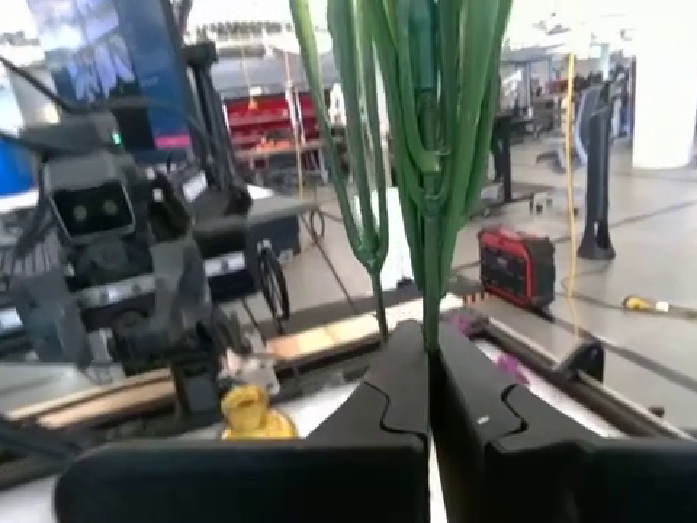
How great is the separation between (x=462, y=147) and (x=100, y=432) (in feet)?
1.83

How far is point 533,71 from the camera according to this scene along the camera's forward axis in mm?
4304

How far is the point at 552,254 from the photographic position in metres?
2.67

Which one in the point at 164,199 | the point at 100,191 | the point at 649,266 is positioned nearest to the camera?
the point at 100,191

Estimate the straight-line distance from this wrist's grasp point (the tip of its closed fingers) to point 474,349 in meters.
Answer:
0.02

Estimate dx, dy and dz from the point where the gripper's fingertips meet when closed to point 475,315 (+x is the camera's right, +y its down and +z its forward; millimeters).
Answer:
(161, 57, 542)

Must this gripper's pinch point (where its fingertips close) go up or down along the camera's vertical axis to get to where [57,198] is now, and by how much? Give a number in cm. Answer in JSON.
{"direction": "up", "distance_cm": 5.8}

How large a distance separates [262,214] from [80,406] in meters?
0.56

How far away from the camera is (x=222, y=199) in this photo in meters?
0.67

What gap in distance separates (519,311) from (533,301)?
0.10m

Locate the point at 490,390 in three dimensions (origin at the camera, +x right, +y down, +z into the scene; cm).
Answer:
(2.2, 1.9, 7.0)

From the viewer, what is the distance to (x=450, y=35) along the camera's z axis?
0.07 m

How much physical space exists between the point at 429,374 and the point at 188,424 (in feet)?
1.66

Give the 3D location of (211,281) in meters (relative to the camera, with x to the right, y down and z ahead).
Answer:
(-0.098, 0.014, 0.348)

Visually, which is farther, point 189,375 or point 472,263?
point 472,263

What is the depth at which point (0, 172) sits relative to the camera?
177.8cm

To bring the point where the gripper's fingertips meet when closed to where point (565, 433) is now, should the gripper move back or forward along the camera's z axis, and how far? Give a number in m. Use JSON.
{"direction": "back", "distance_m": 0.052}

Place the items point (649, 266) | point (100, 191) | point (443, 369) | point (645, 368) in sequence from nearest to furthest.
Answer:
point (443, 369)
point (100, 191)
point (645, 368)
point (649, 266)

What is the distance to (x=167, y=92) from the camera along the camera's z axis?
2.827 feet

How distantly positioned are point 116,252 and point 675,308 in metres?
2.79

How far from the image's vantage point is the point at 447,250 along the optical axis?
9.2 centimetres

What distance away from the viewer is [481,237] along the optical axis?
294.7cm

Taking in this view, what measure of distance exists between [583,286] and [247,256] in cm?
287.2

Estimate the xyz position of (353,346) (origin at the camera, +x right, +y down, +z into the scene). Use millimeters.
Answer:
(8, 114, 635)

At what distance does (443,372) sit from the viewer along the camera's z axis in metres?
0.08

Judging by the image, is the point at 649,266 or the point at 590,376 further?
the point at 649,266

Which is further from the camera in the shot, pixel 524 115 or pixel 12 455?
pixel 524 115
